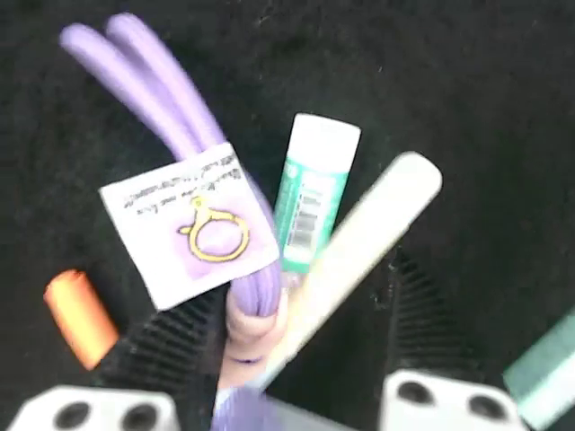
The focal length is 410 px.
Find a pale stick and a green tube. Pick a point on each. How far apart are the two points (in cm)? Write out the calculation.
Pale stick: pixel (377, 215), depth ≈ 13.7 cm
Green tube: pixel (310, 193), depth ≈ 12.8 cm
Gap in the image plane ≈ 2.4 cm
Depth gap = 13.7 - 12.8 = 0.9 cm
Distance = √(gap in the image plane² + depth gap²) = √(2.4² + 0.9²) = 2.6 cm
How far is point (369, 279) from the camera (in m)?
0.153
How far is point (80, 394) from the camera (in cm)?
7.5
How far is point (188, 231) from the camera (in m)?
0.104
